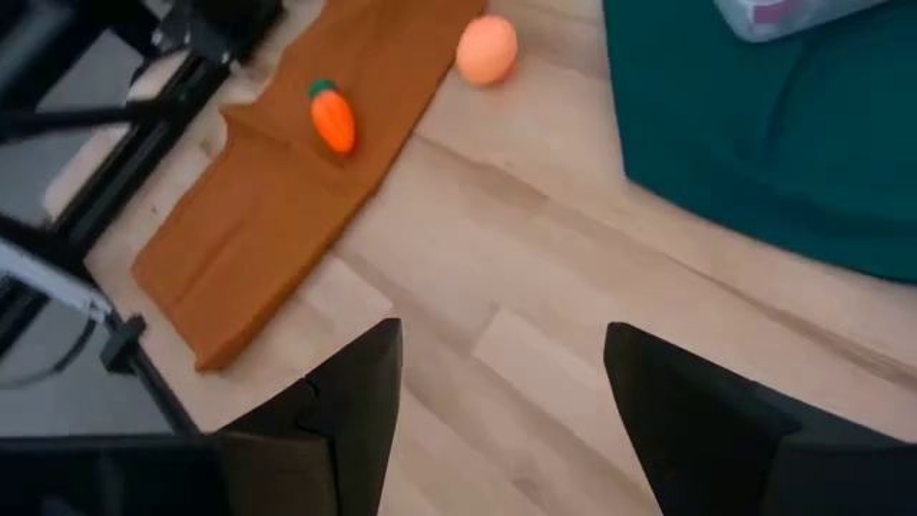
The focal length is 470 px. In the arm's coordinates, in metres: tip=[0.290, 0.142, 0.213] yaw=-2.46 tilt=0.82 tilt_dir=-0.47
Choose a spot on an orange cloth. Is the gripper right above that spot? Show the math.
Orange cloth: at (268, 207)
Going straight down, the gripper lands at: (613, 406)
Offset right in the image ~ -0.313 m
Offset up in the image ~ 0.203 m
Image right, in the arm's axes = (cos(yaw), sin(yaw)) = (cos(-2.46), sin(-2.46)) = (-0.777, -0.630)
Image up, in the arm's axes = (-sin(yaw), cos(yaw)) = (0.630, -0.777)
Move = offset right * image right + offset up * image up = -0.313 * (-0.777, -0.630) + 0.203 * (0.630, -0.777) = (0.371, 0.039) m
Goal = tip + move = (0.290, 0.142) + (0.371, 0.039) = (0.661, 0.181) m
Distance to move = sqrt(0.371**2 + 0.039**2) = 0.373 m
Lined up (within 0.02 m)? 0.373 >= 0.02, so no
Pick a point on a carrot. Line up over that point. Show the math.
Carrot: at (333, 115)
Going straight down, the gripper lands at: (613, 406)
Offset right in the image ~ -0.223 m
Offset up in the image ~ 0.273 m
Image right, in the arm's axes = (cos(yaw), sin(yaw)) = (cos(-2.46), sin(-2.46)) = (-0.777, -0.630)
Image up, in the arm's axes = (-sin(yaw), cos(yaw)) = (0.630, -0.777)
Move = offset right * image right + offset up * image up = -0.223 * (-0.777, -0.630) + 0.273 * (0.630, -0.777) = (0.345, -0.072) m
Goal = tip + move = (0.290, 0.142) + (0.345, -0.072) = (0.635, 0.070) m
Distance to move = sqrt(0.345**2 + (-0.072)**2) = 0.352 m
Lined up already (within 0.02 m)? 0.352 >= 0.02, so no
